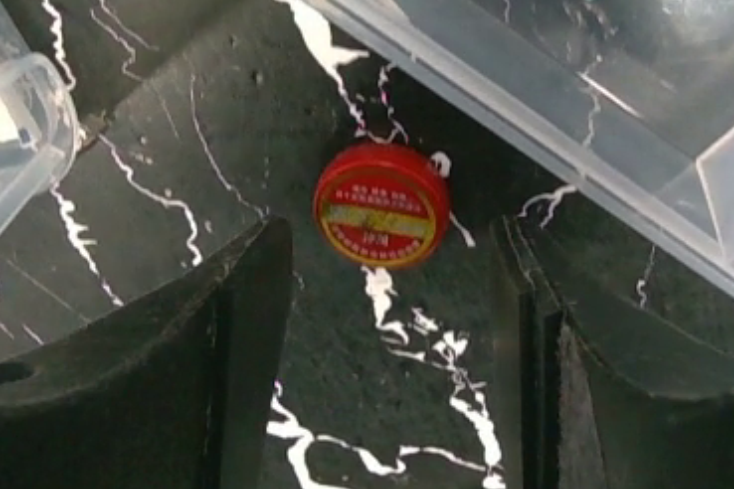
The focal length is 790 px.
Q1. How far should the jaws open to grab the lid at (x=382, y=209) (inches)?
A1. around 1.0 inches

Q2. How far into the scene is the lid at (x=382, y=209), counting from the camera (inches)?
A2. around 5.8 inches

